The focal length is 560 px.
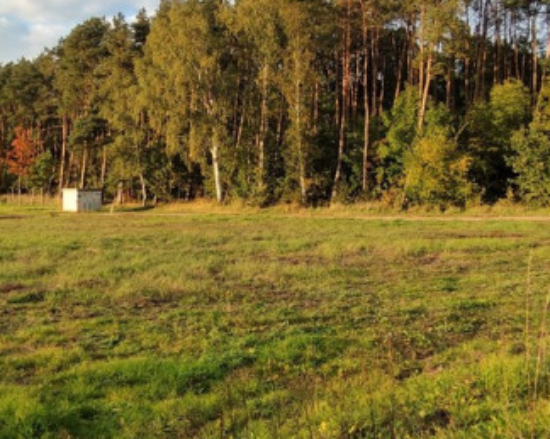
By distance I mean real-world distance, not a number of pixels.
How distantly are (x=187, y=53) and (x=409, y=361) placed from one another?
35.5 metres

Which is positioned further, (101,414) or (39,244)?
(39,244)

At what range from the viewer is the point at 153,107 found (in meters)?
40.8

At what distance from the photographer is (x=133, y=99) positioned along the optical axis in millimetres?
43076

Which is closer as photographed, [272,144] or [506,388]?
[506,388]

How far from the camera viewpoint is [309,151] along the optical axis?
39.5m

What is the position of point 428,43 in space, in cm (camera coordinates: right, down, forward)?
(957, -1136, 3675)

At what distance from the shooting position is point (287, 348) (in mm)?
7090

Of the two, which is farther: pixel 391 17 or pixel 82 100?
pixel 82 100

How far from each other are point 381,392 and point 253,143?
3923 cm

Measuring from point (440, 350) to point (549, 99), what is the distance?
36173 mm

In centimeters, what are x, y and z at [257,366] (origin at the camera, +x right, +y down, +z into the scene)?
(-24, 167, 650)

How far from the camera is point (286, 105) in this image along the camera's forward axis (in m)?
41.7

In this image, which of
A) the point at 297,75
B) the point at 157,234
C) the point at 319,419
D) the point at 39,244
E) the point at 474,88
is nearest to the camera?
the point at 319,419

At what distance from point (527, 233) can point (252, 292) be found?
1484 centimetres

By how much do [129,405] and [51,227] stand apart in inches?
969

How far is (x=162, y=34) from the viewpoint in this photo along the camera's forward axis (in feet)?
132

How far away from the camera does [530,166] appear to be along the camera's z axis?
35085 mm

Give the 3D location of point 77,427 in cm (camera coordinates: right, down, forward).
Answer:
(-175, 182, 483)

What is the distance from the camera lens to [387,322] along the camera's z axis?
336 inches

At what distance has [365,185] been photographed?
133 ft

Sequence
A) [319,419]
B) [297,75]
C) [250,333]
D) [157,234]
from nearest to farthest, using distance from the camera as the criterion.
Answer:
1. [319,419]
2. [250,333]
3. [157,234]
4. [297,75]

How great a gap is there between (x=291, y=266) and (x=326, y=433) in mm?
9290
